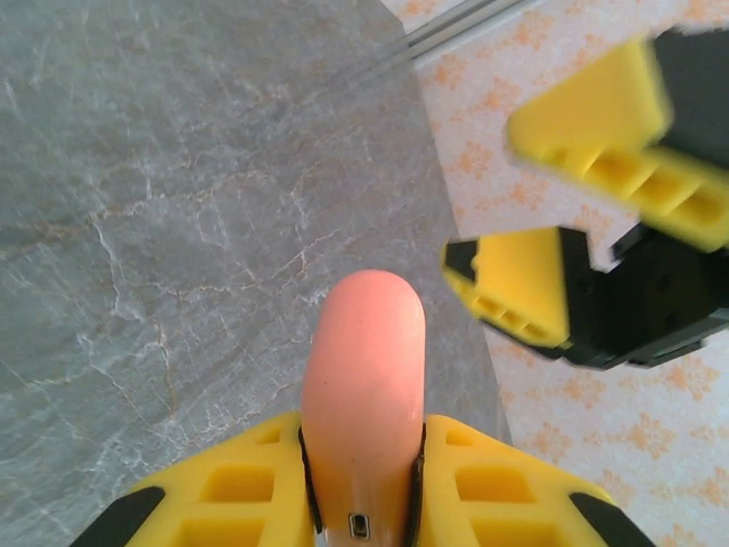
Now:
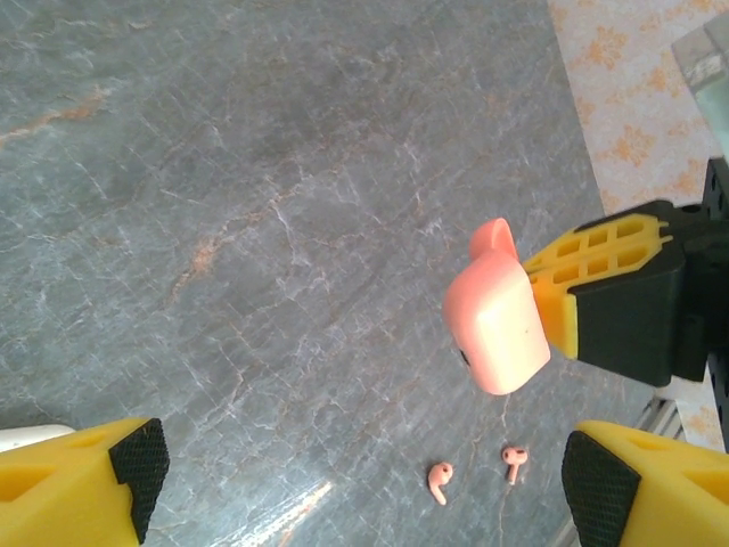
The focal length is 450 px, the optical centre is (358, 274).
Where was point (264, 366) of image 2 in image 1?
[20, 495]
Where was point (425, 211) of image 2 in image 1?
[310, 275]
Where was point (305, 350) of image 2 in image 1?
[113, 461]
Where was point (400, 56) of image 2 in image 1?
[292, 99]
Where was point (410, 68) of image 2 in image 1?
[302, 116]
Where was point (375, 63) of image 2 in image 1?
[264, 95]
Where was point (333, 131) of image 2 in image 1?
[202, 150]
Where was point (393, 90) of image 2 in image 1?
[282, 131]
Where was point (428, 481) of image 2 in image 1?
out of view
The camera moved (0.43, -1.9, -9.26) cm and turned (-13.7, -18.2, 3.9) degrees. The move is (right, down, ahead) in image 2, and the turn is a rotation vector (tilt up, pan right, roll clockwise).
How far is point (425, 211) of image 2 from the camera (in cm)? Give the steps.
Match in image 1: (310, 275)
Lens distortion: small
Corrected for the turn = (310, 275) rotated by (13.7, 18.2, -3.9) degrees = (452, 162)
Shift in y = 162 − 211 = -49 px
Pixels from centre = 162 − 274 = -112 px
Depth = (focal length × move down − pixels from centre × move ahead) ÷ shift = (450 × (-1.9) − (-112) × (-9.26)) ÷ (-49) = (-855 − 1037.12) ÷ (-49) = -1892.12 ÷ (-49) = 38.6 cm
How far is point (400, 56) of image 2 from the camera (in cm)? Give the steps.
Match in image 1: (292, 99)
Lens distortion: small
Corrected for the turn = (292, 99) rotated by (13.7, 18.2, -3.9) degrees = (420, -40)
Shift in y = -40 − 56 = -96 px
Pixels from centre = -40 − 274 = -314 px
Depth = (focal length × move down − pixels from centre × move ahead) ÷ shift = (450 × (-1.9) − (-314) × (-9.26)) ÷ (-96) = (-855 − 2907.64) ÷ (-96) = -3762.64 ÷ (-96) = 39.2 cm
